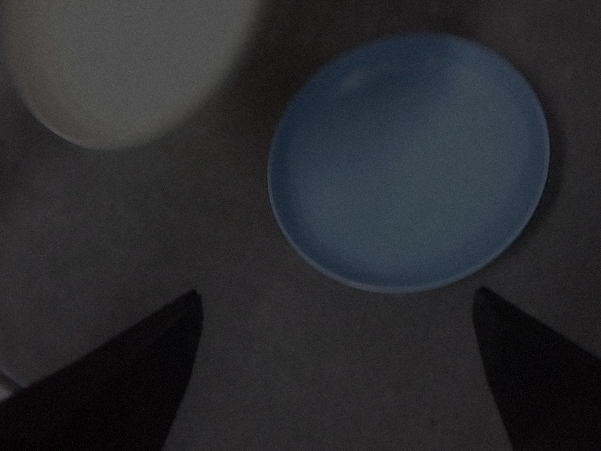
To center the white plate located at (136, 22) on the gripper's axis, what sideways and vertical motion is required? Left by 4.7 inches, then up by 2.2 inches
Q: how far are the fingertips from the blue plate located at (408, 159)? 10.3 inches
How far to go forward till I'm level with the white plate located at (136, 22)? 8.1 inches
